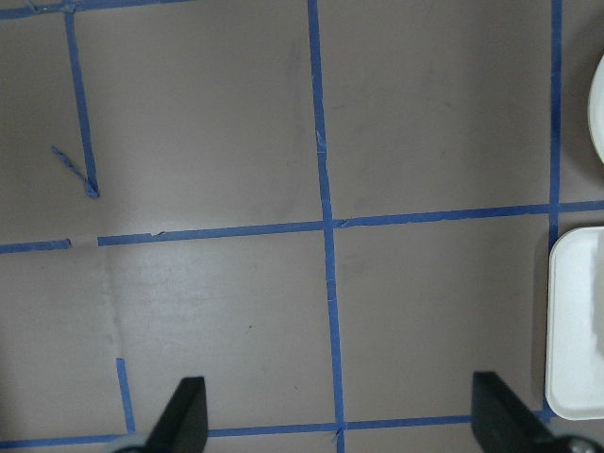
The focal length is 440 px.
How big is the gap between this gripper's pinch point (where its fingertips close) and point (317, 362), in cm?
35.2

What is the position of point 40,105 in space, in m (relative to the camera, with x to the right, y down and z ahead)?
(-0.273, -0.126, 0.452)

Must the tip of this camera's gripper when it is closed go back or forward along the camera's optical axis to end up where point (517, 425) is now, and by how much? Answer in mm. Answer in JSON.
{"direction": "back", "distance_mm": 47}

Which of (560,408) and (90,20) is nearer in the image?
(90,20)

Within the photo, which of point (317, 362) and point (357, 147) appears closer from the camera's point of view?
point (357, 147)

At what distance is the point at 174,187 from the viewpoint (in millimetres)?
465

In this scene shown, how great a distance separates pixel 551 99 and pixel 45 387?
63.9cm

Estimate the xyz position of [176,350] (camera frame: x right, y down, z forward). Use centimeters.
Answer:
(-14.4, 14.1, 49.9)

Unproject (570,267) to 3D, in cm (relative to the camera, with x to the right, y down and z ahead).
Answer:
(28.6, 4.4, 47.0)

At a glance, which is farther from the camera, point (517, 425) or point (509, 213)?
point (509, 213)

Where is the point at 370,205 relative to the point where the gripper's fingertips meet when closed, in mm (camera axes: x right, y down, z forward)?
(59, -80, 304)

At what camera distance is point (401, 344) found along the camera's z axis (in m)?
0.492

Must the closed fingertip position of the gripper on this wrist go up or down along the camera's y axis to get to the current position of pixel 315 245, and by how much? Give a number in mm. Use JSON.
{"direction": "up", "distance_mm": 37}

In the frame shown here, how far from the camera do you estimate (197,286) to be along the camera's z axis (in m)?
0.484

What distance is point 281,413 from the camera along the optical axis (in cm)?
51.1

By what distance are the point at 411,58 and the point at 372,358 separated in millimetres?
322

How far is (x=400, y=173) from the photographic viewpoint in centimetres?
45.8

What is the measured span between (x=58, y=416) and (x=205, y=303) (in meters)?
0.231

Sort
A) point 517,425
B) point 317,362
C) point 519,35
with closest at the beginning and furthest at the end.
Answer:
1. point 517,425
2. point 519,35
3. point 317,362

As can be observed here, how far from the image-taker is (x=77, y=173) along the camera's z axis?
18.20 inches

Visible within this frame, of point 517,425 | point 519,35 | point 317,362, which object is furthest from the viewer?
point 317,362

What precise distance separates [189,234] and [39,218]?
0.163m

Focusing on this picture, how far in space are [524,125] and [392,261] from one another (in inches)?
7.62

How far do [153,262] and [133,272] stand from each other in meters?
0.025

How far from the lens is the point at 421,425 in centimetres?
51.0

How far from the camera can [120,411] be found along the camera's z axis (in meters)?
0.514

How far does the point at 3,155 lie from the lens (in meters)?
0.462
